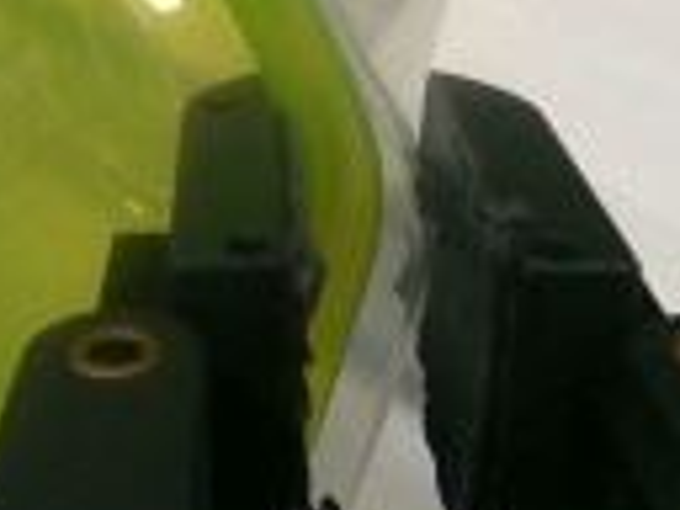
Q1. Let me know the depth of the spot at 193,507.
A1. I'd say 0.058 meters.

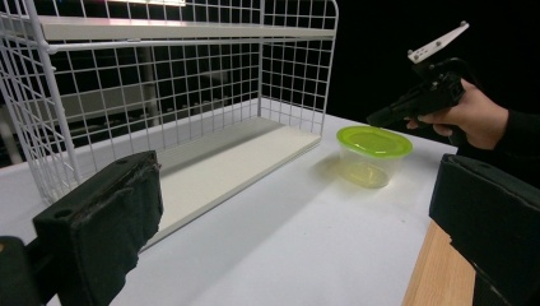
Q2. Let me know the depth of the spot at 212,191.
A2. I'd say 0.344 meters.

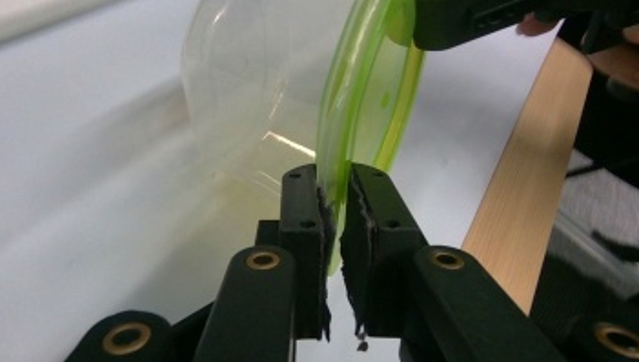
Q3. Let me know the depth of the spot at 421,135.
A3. I'd say 0.230 meters.

